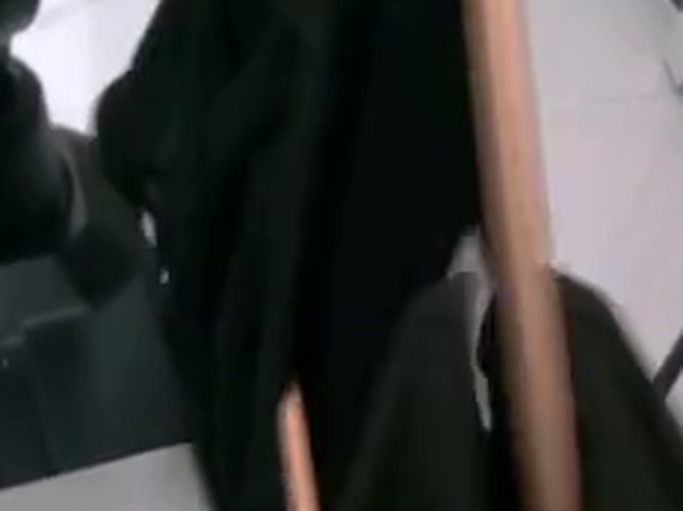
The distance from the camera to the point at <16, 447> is 399 millimetres.
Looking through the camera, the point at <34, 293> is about 444 millimetres away.
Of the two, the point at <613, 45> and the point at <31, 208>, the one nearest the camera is the point at <31, 208>.
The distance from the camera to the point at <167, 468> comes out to 397 millimetres.
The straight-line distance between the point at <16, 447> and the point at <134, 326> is 75 millimetres.
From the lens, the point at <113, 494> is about 387 millimetres away.
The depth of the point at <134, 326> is 443 millimetres.
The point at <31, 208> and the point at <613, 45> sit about 1935 millimetres from each other.
